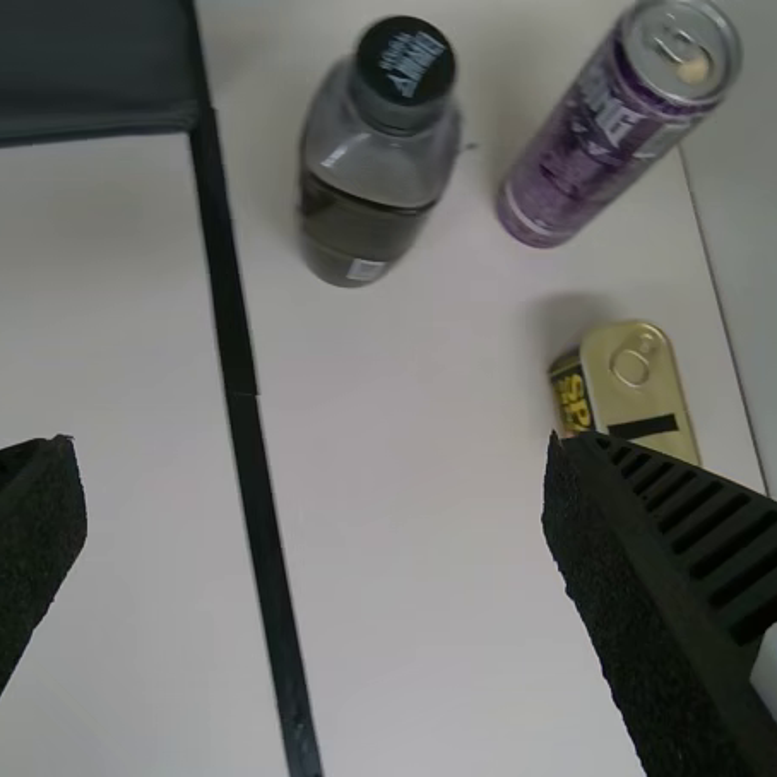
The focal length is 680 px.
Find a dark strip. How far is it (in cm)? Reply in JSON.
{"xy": [652, 427], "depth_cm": 36.9}
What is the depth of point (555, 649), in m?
0.385
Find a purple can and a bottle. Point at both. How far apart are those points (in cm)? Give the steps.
Purple can: pixel (666, 64), depth: about 27.7 cm
Bottle: pixel (382, 127), depth: about 25.6 cm
Gap in the image plane: about 12.5 cm
Depth gap = 27.7 - 25.6 = 2.1 cm
Total distance = sqrt(gap in the image plane^2 + depth gap^2) = sqrt(12.5^2 + 2.1^2) = 12.7 cm
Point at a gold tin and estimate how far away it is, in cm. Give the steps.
Location: (618, 385)
Edges: (560, 415), (682, 388)
Size in pixels = sqrt((682 - 560)^2 + (415 - 388)^2) = 125 px
True size: about 6.8 cm
Depth = focal length * true size / size in pixels = 680 * 6.8 / 125 = 37.0 cm
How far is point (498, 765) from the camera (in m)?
0.369
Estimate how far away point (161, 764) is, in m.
0.344
